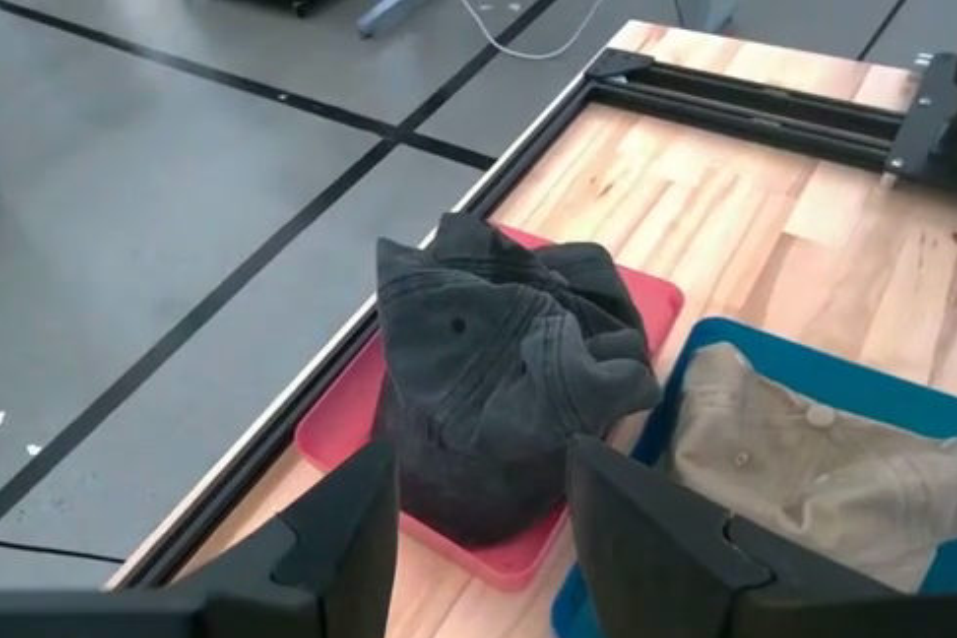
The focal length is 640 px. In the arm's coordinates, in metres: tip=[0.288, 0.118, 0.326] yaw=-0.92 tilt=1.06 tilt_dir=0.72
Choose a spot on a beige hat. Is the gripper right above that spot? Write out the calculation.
Beige hat: pixel (871, 491)
Going straight down, the gripper lands: below the picture
Gap right in the picture: about 0.199 m
Gap up in the picture: about 0.109 m
Picture right, in the arm's axes = (cos(yaw), sin(yaw)) = (cos(-0.92), sin(-0.92)) = (0.606, -0.796)
Picture up, in the arm's axes = (-sin(yaw), cos(yaw)) = (0.796, 0.606)
Move = gap right * picture right + gap up * picture up = 0.199 * (0.606, -0.796) + 0.109 * (0.796, 0.606) = (0.207, -0.092) m
Goal = tip + move = (0.288, 0.118) + (0.207, -0.092) = (0.495, 0.026) m
Length of the move = sqrt(0.207^2 + (-0.092)^2) = 0.227 m
Lined up (within 0.02 m)? 0.227 >= 0.02, so no
